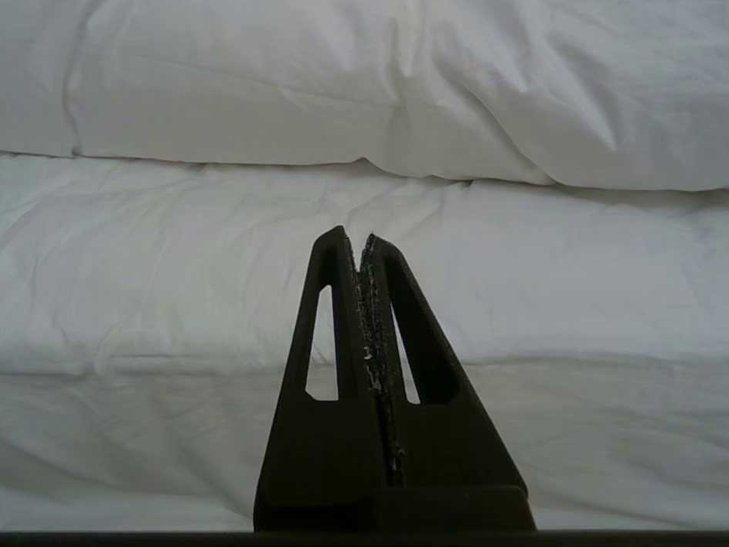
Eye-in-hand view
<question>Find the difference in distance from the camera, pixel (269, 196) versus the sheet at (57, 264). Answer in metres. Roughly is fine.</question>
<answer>0.07</answer>
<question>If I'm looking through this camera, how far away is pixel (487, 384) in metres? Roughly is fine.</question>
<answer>0.38</answer>
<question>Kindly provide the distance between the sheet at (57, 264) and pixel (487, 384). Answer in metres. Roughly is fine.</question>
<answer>0.35</answer>
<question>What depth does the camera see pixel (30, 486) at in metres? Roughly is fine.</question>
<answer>0.44</answer>
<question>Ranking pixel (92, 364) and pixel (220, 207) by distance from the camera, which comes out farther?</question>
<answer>pixel (220, 207)</answer>
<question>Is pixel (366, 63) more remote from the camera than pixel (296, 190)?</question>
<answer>No.</answer>
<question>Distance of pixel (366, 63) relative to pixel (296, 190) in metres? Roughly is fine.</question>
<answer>0.13</answer>
